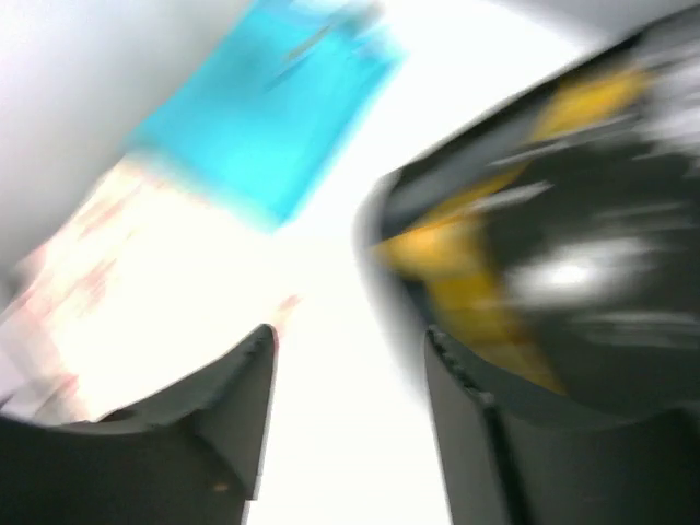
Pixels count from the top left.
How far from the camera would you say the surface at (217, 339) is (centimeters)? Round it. 43 centimeters, roughly.
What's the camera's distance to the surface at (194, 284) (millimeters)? Somewhere near 445 millimeters.
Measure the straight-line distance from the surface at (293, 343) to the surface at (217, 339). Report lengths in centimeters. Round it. My estimate is 8 centimeters.
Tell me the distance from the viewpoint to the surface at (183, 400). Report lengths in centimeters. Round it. The camera is 8 centimeters from the surface at (183, 400).
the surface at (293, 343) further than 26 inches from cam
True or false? false
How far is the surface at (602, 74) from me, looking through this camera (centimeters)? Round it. It's roughly 34 centimeters from the lens.
